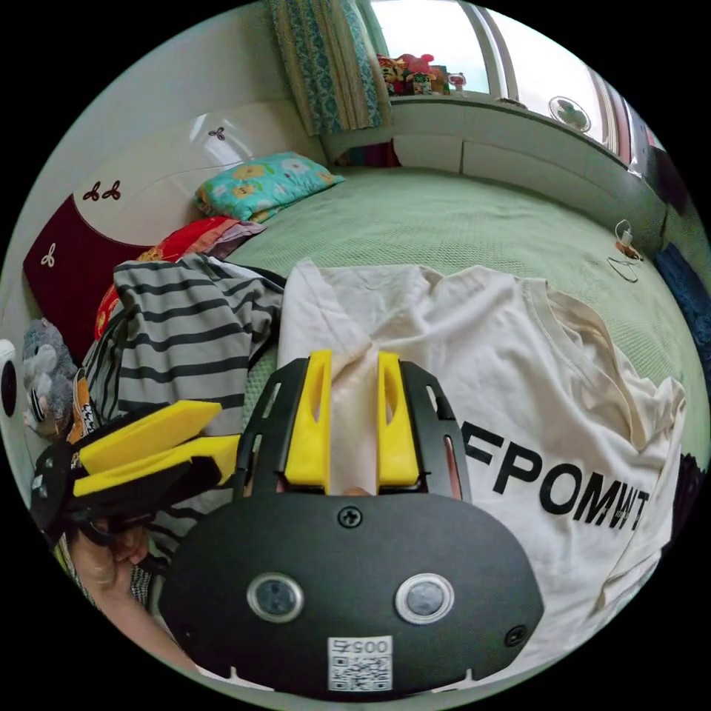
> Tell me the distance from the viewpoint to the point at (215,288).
Around 23.0 centimeters.
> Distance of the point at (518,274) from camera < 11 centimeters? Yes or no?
No.
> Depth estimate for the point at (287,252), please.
Approximately 43.5 centimeters.
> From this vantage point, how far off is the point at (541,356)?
18.6 centimeters from the camera.
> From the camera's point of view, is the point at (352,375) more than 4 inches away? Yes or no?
Yes.
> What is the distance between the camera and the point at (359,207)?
That's 54.3 centimeters.
